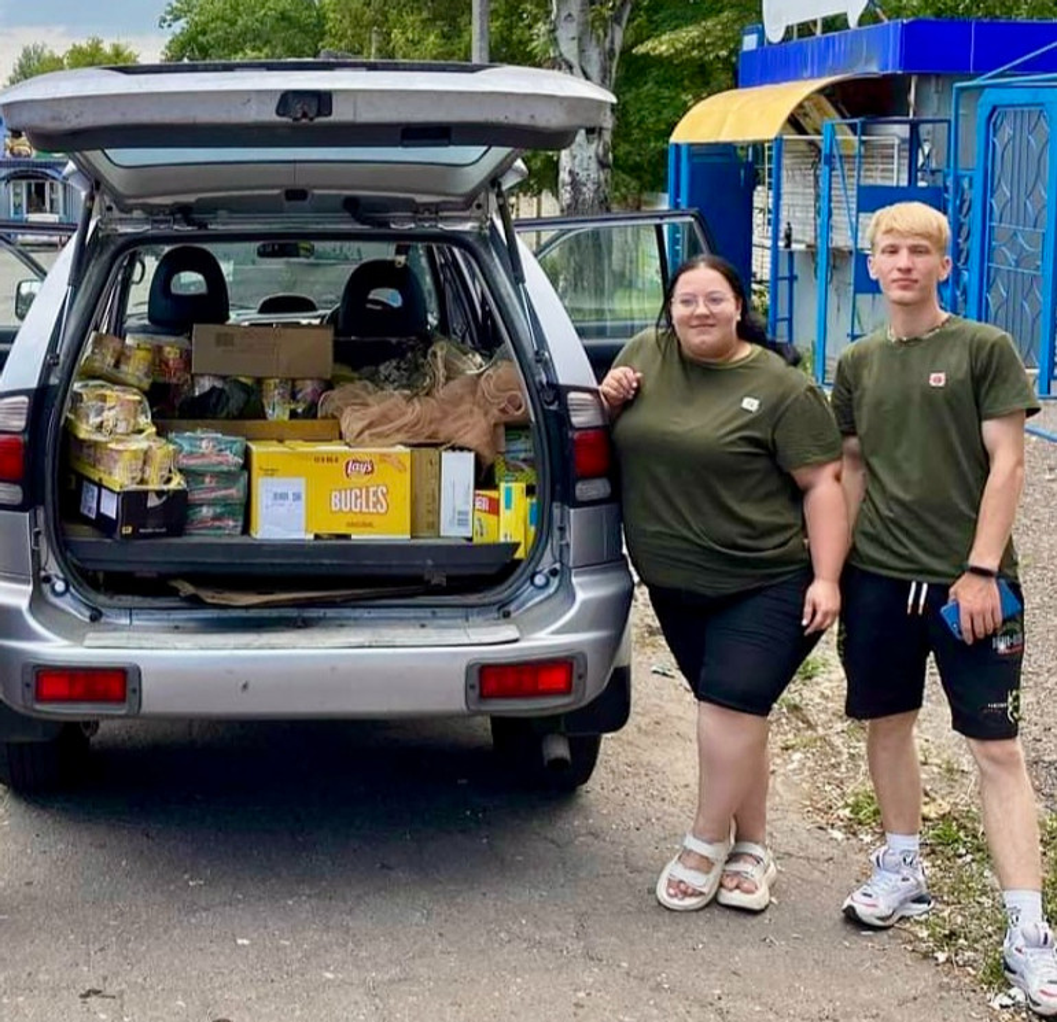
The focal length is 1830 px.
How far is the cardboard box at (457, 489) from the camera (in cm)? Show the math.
Edges: (458, 450), (456, 538)
Actual size ≈ 23.2 cm
Apparent size = √((458 - 456)² + (538 - 450)²) = 88 px
Distance from the camera = focal length · actual size / apparent size = 1830 · 23.2 / 88 = 482.5 cm
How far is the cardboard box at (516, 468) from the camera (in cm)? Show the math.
Edges: (495, 470), (535, 470)
Actual size ≈ 10.8 cm
Apparent size = 535 - 495 = 40 px
Distance from the camera = focal length · actual size / apparent size = 1830 · 10.8 / 40 = 494.1 cm
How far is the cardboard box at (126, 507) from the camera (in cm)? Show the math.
Edges: (78, 505), (187, 514)
Actual size ≈ 27.6 cm
Apparent size = √((187 - 78)² + (514 - 505)²) = 109 px
Distance from the camera = focal length · actual size / apparent size = 1830 · 27.6 / 109 = 463.4 cm
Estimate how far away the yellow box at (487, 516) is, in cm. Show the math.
Edges: (486, 490), (485, 542)
Actual size ≈ 13.8 cm
Apparent size = √((486 - 485)² + (542 - 490)²) = 52 px
Distance from the camera = focal length · actual size / apparent size = 1830 · 13.8 / 52 = 485.7 cm
